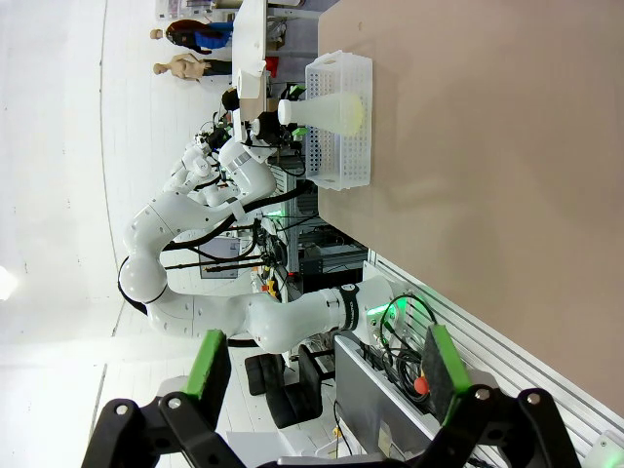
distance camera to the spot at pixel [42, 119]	3.72 m
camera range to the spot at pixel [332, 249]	2.37 m
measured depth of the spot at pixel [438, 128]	0.51 m
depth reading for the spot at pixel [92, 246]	4.42 m
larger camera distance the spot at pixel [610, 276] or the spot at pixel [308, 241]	the spot at pixel [308, 241]
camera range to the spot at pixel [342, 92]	0.65 m
